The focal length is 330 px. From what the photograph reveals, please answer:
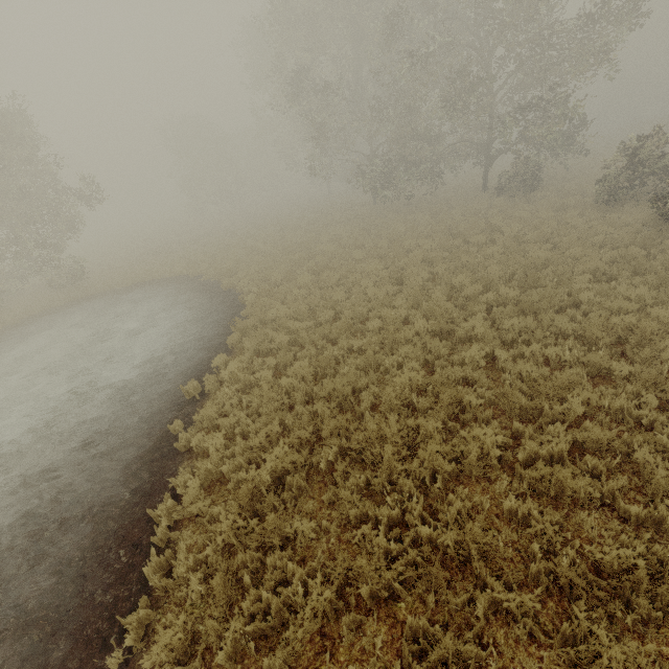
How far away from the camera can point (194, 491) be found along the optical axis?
5.53 metres

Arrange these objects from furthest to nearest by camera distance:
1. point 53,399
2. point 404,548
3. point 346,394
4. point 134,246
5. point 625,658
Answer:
point 134,246
point 53,399
point 346,394
point 404,548
point 625,658

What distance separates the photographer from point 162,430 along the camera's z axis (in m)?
7.74

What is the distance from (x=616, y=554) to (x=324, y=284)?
447 inches

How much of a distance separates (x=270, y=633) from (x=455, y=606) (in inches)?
84.9

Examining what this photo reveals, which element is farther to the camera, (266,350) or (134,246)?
(134,246)

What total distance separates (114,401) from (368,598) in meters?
8.58

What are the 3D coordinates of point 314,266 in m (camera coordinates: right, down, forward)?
(-0.91, -3.05, 14.91)

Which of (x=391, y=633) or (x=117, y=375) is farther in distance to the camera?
(x=117, y=375)

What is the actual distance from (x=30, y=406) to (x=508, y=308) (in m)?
14.0

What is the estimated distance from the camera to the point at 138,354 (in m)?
11.9

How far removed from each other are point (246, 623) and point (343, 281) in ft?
36.6

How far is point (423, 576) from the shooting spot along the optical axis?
383 centimetres

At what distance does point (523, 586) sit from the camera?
12.7ft

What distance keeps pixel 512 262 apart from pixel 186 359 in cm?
1130

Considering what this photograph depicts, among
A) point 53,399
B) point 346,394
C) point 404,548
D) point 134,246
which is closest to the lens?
point 404,548

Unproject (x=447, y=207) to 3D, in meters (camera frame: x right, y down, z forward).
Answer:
(7.40, -8.29, 21.83)

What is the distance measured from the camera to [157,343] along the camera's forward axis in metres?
12.4

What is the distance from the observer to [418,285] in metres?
10.4

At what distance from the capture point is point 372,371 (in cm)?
746

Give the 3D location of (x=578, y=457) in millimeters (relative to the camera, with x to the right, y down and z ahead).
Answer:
(3771, 1898, 5168)

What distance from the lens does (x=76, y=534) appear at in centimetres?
570
